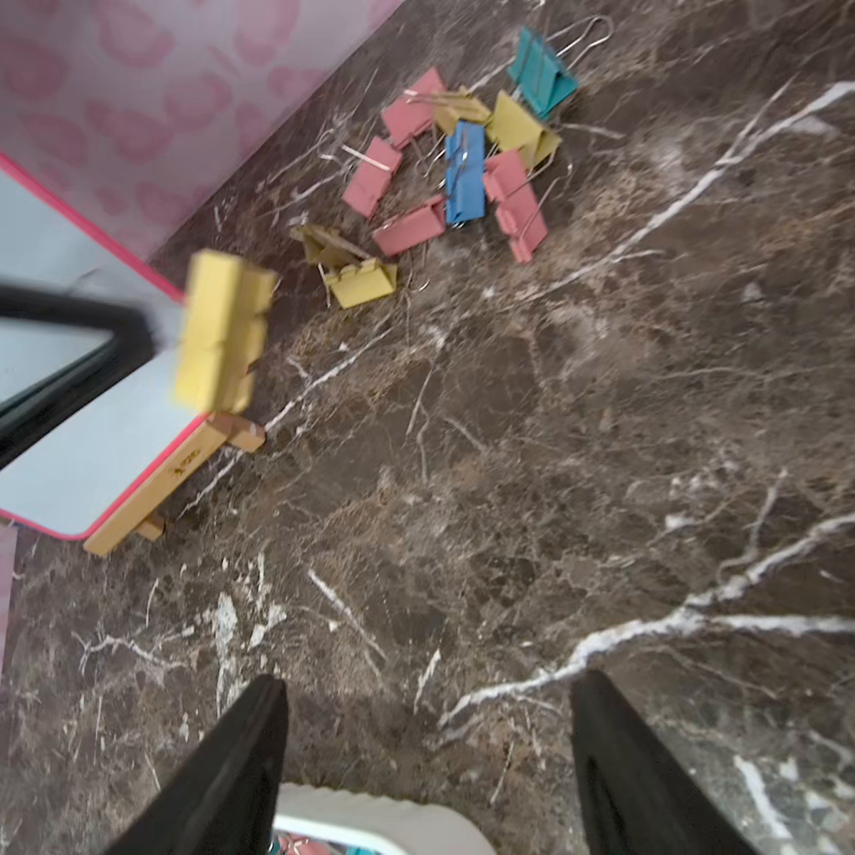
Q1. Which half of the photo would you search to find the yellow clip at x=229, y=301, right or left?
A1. left

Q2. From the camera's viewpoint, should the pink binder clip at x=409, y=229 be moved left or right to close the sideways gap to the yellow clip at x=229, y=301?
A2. left

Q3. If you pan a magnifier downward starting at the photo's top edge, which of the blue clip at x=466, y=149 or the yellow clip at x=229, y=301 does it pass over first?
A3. the blue clip

